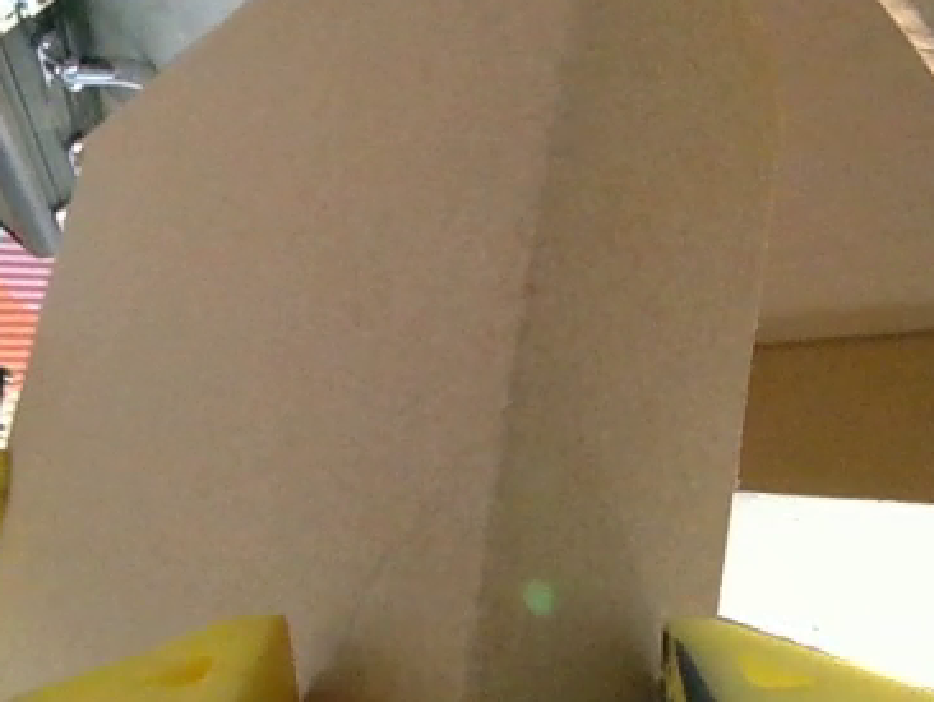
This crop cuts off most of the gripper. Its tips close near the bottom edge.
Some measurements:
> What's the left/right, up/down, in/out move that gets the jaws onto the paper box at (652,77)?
The fingertips need to go 0.7 inches right, 1.8 inches up and 1.5 inches forward.
